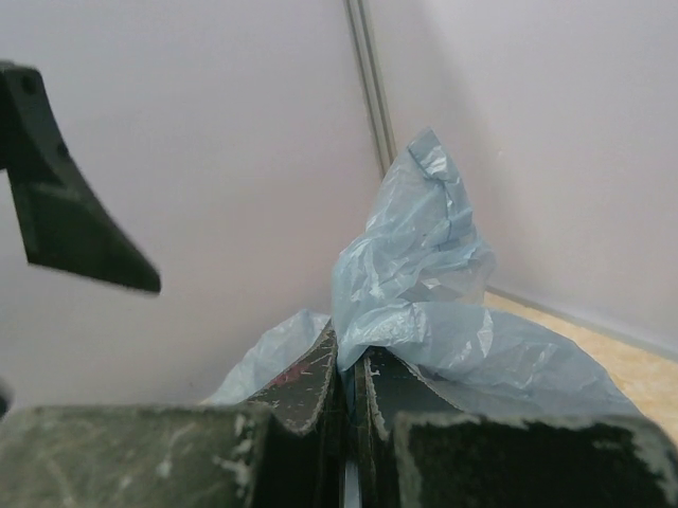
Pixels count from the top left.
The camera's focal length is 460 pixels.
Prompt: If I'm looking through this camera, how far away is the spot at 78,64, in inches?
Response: Its depth is about 24 inches.

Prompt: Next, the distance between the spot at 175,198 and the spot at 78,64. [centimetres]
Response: That's roughly 21 centimetres.

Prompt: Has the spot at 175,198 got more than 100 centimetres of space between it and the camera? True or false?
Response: False

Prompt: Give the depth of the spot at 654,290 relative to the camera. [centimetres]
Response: Looks like 60 centimetres.

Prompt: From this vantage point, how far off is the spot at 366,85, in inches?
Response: The spot at 366,85 sits about 34 inches away.

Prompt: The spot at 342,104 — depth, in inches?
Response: Looks like 33 inches.

